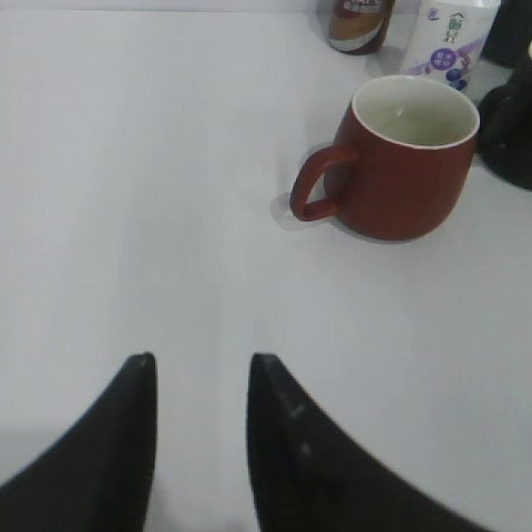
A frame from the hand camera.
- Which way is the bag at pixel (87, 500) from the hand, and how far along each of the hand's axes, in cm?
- I don't see the bag anywhere in the frame.
